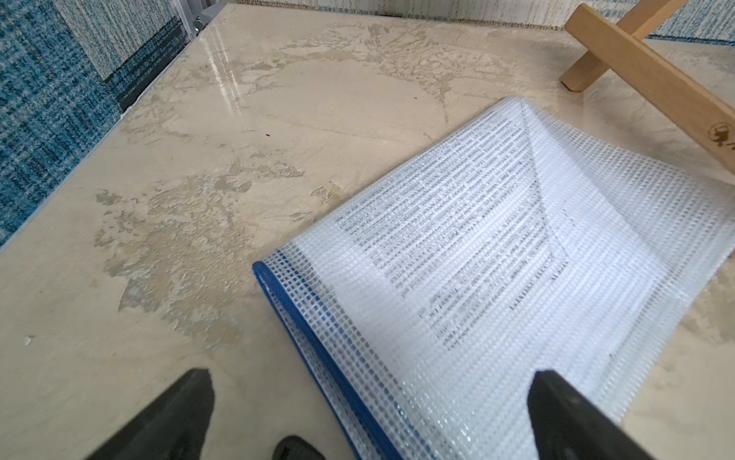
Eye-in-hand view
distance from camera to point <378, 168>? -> 23 centimeters
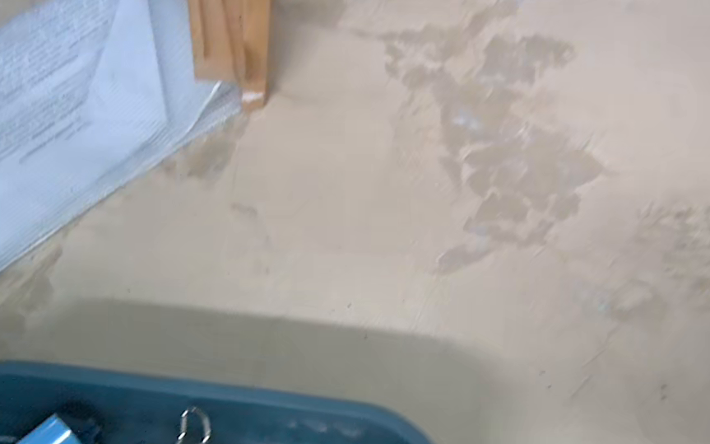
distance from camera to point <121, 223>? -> 37 centimeters
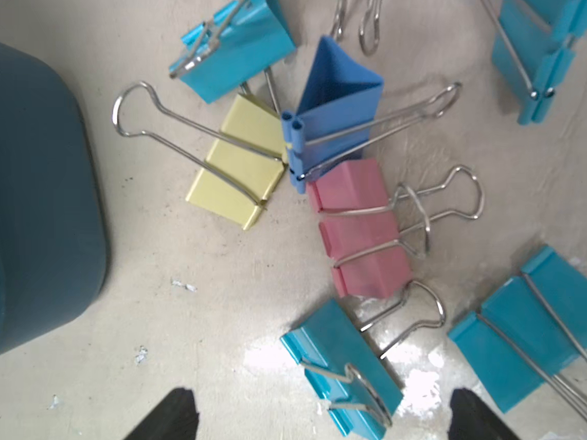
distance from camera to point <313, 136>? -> 11 centimeters
